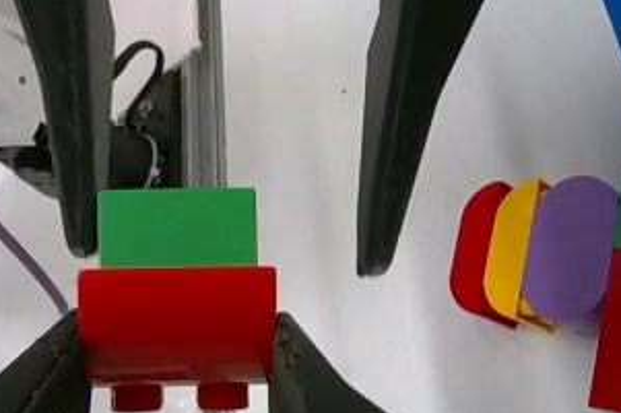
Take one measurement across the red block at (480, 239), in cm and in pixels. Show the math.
Physical size ≈ 5.9 cm
Opposite edges: (478, 193), (484, 317)
Size in the image = √((484 - 478)² + (317 - 193)²) = 124 px
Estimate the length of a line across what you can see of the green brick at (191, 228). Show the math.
Physical size ≈ 3.1 cm
Opposite edges: (100, 228), (256, 228)
Size in the image = 256 - 100 = 156 px
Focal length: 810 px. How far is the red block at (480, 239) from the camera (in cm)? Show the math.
Distance from the camera = focal length · physical size / size in the image = 810 · 5.9 / 124 = 38.5 cm
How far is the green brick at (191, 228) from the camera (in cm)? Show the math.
Distance from the camera = focal length · physical size / size in the image = 810 · 3.1 / 156 = 16.1 cm
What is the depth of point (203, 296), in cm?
12.9
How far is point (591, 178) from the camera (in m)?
0.336
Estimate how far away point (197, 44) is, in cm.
69.8
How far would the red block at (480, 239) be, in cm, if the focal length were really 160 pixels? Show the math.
Distance from the camera = focal length · physical size / size in the image = 160 · 5.9 / 124 = 7.6 cm
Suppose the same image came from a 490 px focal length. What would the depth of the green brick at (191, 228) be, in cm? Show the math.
Distance from the camera = focal length · physical size / size in the image = 490 · 3.1 / 156 = 9.7 cm
